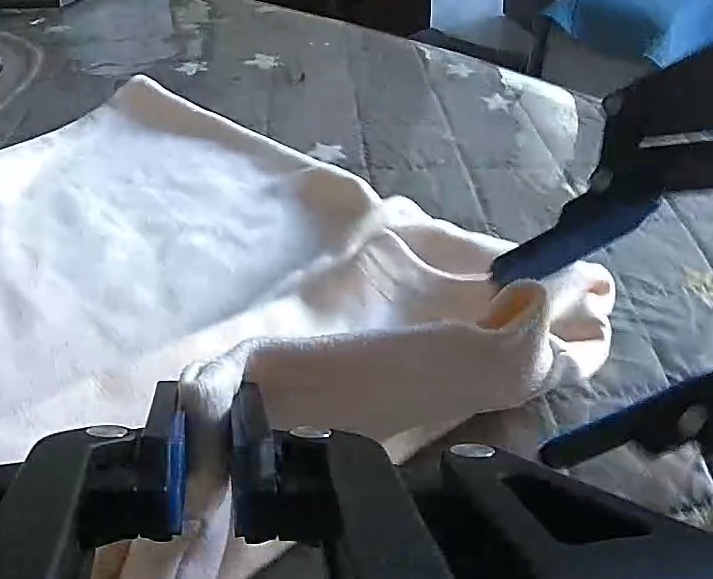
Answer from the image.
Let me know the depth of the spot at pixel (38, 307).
272 millimeters.
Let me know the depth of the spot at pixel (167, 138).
389 millimeters.
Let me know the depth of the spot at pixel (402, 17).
2411 millimeters.
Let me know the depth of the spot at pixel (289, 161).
363 millimeters.
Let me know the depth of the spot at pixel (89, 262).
298 millimeters.
